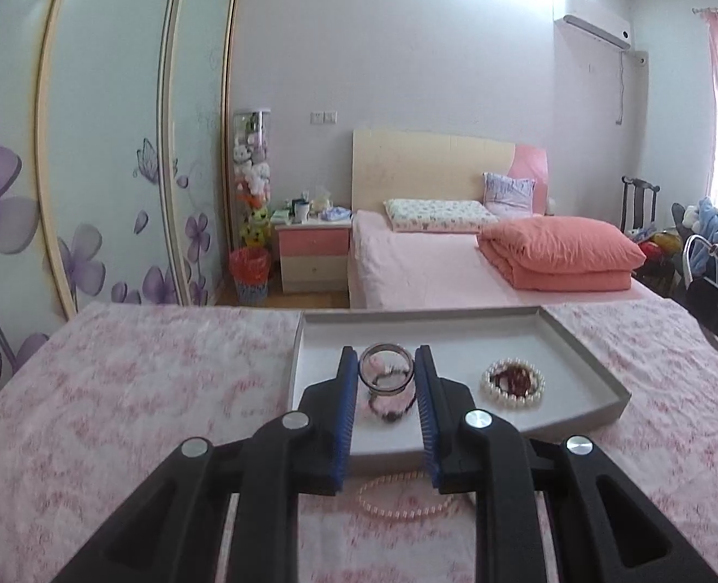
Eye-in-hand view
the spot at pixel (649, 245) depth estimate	166 cm.
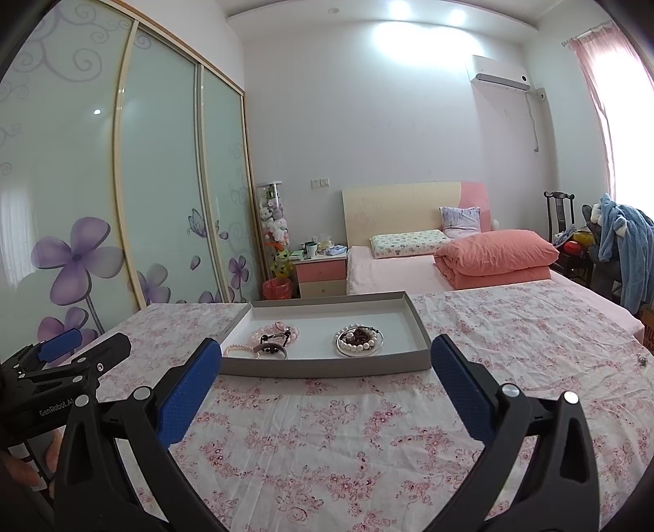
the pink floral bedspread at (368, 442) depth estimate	21 cm.
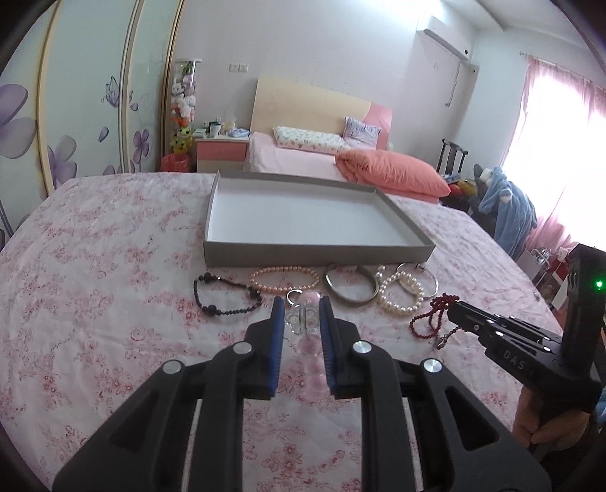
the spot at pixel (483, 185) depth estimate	164 cm.
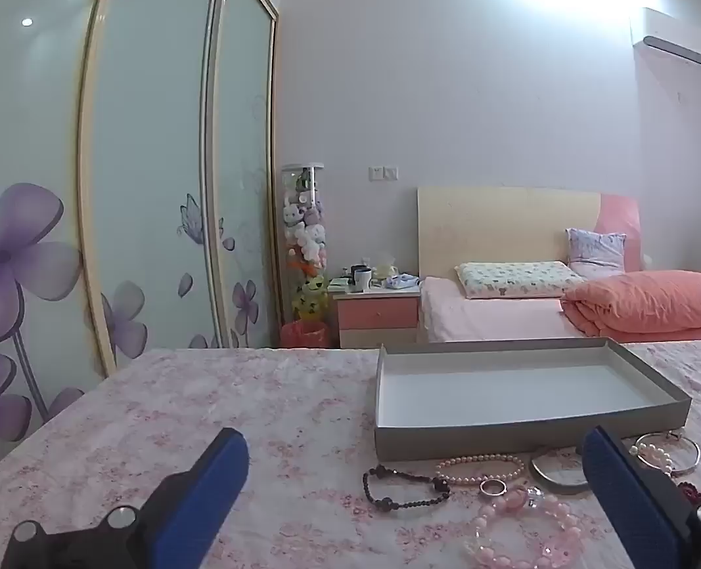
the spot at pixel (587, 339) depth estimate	49 cm.
